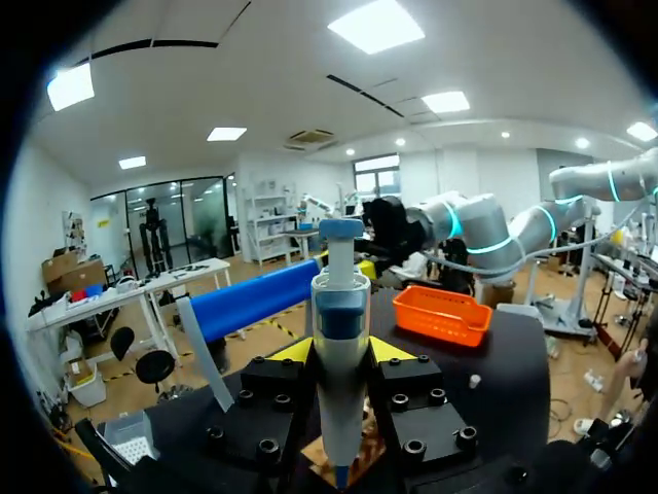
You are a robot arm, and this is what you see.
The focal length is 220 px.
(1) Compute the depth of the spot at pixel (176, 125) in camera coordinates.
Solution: 2.01m
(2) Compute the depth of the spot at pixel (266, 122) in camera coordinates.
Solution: 2.89m
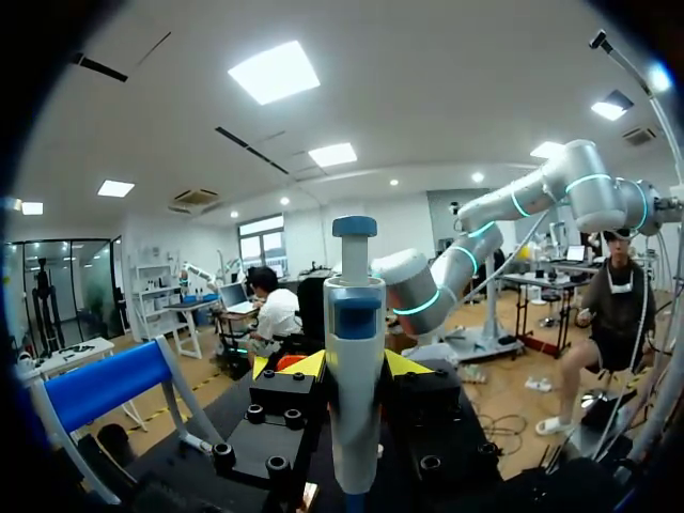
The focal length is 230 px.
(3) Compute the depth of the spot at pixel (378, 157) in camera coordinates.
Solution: 3.30m
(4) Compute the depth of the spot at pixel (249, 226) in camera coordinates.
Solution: 5.48m
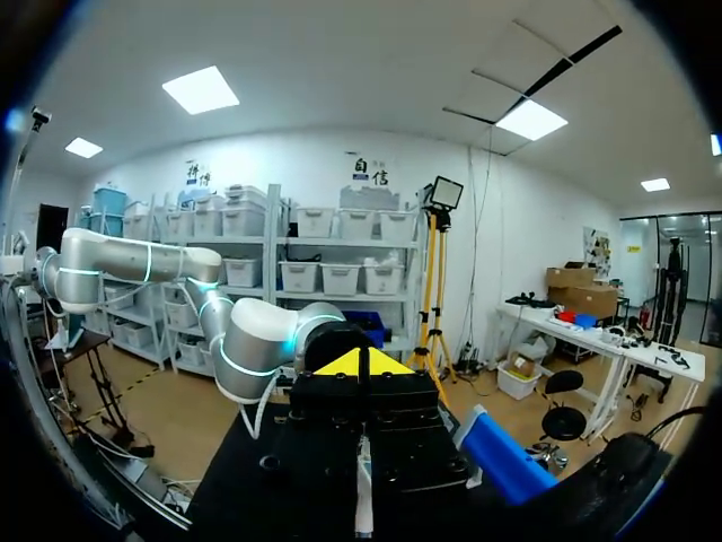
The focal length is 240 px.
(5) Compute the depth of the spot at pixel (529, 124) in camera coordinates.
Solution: 1.66m
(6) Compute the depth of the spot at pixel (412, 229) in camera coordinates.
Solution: 1.82m
